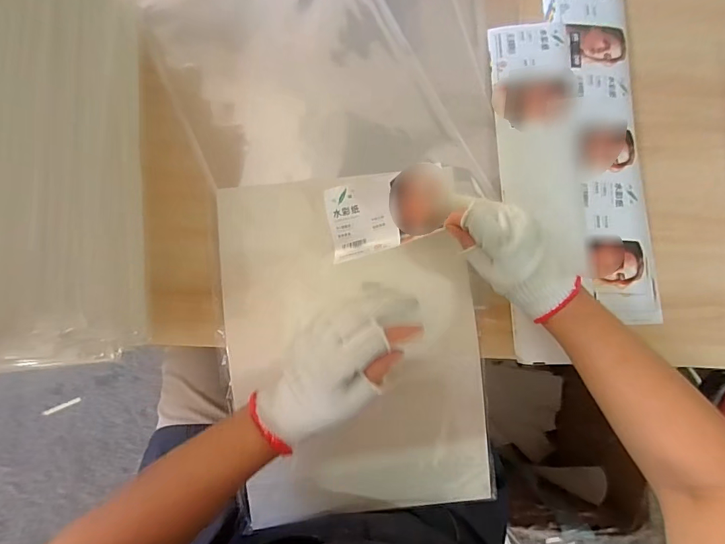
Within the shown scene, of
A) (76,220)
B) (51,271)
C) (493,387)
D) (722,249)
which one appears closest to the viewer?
(51,271)

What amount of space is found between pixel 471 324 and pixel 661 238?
27.9 centimetres

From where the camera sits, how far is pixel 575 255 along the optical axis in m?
0.449

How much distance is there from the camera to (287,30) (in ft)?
1.651

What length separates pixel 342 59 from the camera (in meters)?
0.507

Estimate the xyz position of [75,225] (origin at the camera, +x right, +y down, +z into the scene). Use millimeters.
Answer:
(-213, -35, 317)

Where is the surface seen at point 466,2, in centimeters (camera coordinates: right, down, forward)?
(12.8, -32.9, 50.7)

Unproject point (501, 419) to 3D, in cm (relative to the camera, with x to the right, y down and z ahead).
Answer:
(39.2, 41.5, 118.4)

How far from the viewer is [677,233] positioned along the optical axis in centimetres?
50.3

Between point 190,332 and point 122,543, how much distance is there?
0.609 feet

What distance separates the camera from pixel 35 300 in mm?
277

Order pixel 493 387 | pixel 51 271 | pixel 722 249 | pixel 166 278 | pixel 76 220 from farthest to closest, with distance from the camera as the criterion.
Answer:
pixel 493 387 > pixel 722 249 > pixel 166 278 > pixel 76 220 > pixel 51 271

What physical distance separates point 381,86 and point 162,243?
0.309 m

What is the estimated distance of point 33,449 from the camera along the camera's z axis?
1168mm

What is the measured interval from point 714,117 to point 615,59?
142 millimetres

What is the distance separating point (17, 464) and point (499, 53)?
1495 millimetres

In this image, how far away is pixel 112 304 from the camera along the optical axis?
0.366 m

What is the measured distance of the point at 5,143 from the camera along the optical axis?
25.7cm

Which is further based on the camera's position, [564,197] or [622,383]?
[564,197]

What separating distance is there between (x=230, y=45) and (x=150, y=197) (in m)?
0.213

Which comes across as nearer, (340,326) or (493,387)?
(340,326)

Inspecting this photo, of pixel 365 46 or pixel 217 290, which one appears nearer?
pixel 217 290

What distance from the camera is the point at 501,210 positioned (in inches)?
14.76
